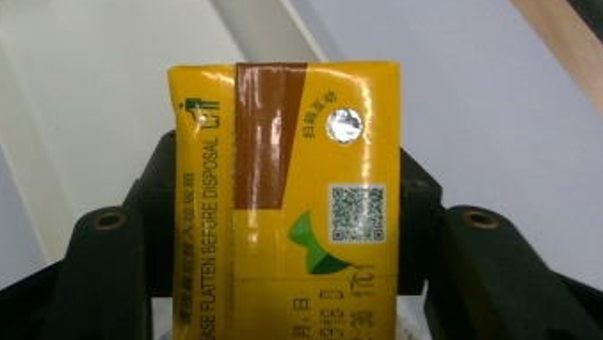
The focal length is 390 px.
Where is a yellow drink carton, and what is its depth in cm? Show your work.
Pixel: (287, 198)
Edge pixels: (175, 210), (399, 210)
Apparent size = 399 - 175 = 224 px
Physical size ≈ 4.3 cm
Depth = focal length * physical size / apparent size = 390 * 4.3 / 224 = 7.5 cm
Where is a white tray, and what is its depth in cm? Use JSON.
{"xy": [50, 45], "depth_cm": 31.3}
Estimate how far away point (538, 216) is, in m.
0.292
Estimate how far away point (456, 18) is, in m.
0.337
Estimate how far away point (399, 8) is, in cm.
33.7
